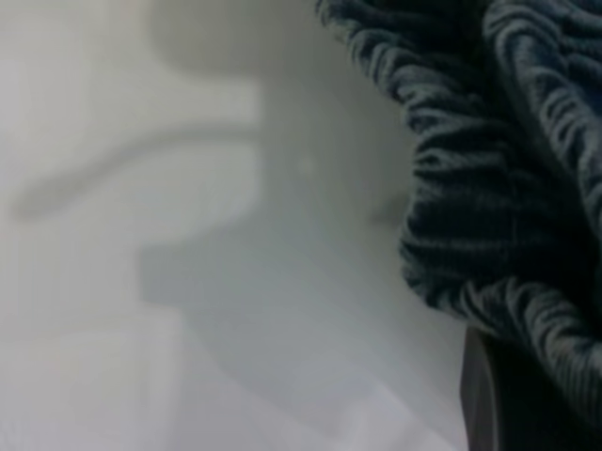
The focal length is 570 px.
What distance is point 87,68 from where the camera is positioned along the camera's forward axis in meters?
0.247

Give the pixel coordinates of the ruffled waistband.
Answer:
[488, 188]
